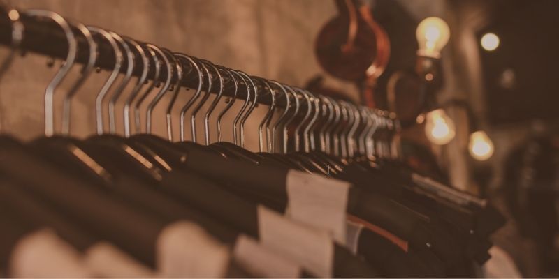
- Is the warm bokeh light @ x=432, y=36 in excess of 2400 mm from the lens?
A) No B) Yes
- A
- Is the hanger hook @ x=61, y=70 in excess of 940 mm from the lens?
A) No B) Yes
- A
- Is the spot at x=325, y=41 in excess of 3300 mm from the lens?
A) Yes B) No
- B
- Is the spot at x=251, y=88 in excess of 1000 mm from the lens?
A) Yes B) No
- B
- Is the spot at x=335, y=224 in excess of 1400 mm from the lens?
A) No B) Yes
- A
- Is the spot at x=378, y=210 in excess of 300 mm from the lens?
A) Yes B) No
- A
